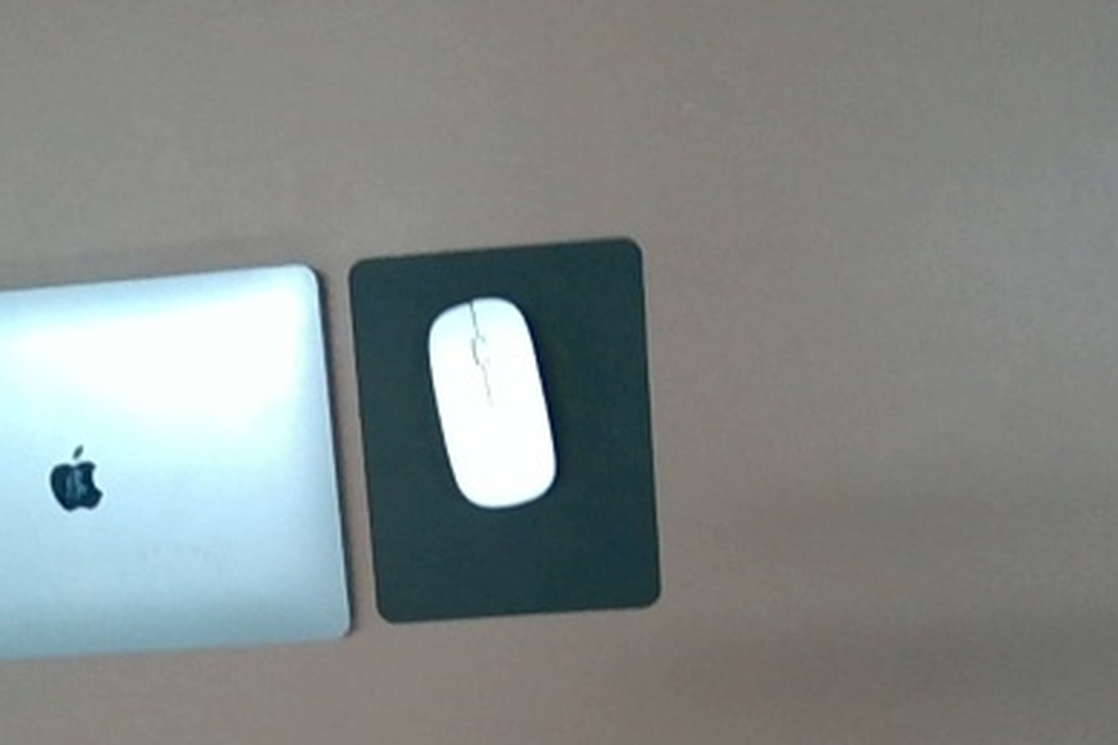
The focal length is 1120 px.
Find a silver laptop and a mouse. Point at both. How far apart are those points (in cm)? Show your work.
Silver laptop: pixel (67, 471), depth ≈ 63.4 cm
Mouse: pixel (480, 348), depth ≈ 60.4 cm
Offset across the image ≈ 24.5 cm
Depth offset = 63.4 - 60.4 = 3.0 cm
Total distance = √(offset across the image² + depth offset²) = √(24.5² + 3.0²) = 24.7 cm
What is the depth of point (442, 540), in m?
0.64
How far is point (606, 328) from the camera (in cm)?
61.9
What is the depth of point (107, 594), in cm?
64.4
